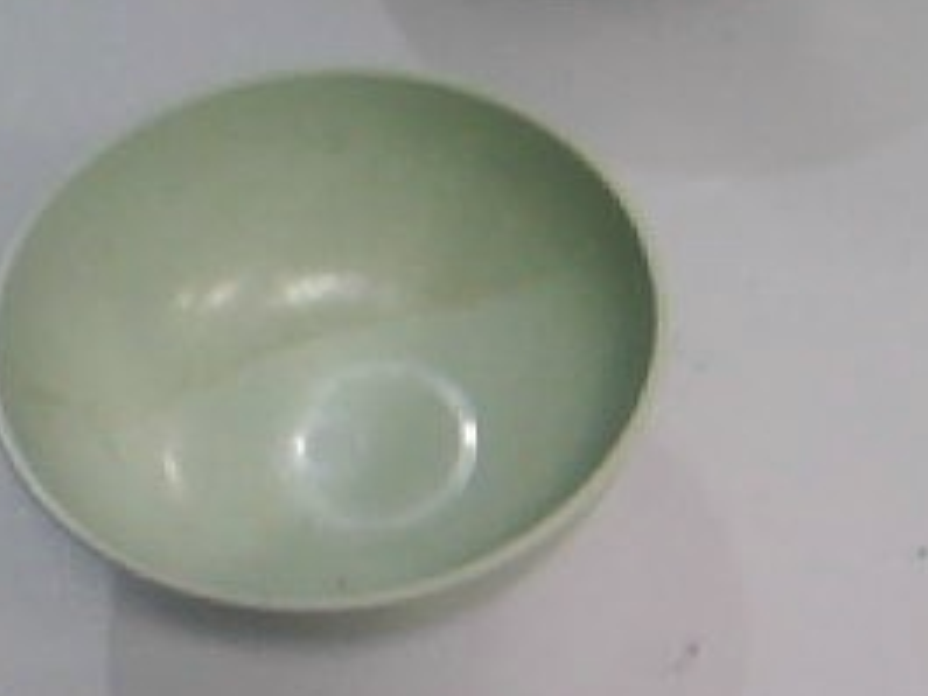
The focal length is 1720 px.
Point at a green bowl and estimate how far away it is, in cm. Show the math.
Pixel: (323, 341)
Endpoints: (320, 75), (320, 610)
Apparent span = 610 - 75 = 535 px
Actual span ≈ 12.0 cm
Distance = focal length × actual span / apparent span = 1720 × 12.0 / 535 = 38.6 cm
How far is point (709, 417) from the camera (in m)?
0.404
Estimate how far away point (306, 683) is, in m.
0.365
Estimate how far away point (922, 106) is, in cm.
45.6
